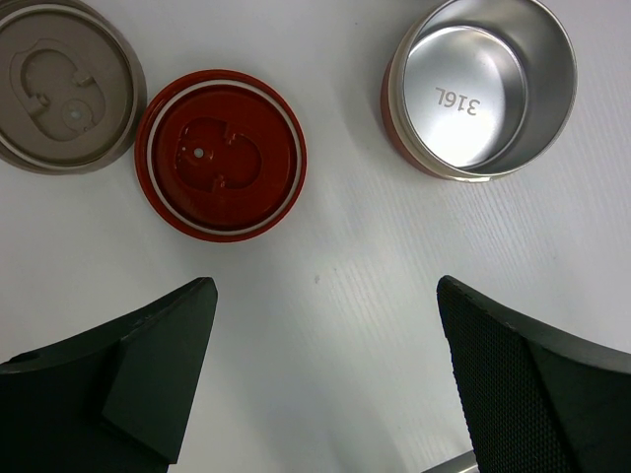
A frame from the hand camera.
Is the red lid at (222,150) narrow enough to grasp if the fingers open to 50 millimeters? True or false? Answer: False.
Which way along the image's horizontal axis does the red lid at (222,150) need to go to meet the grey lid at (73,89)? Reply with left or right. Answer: Left.
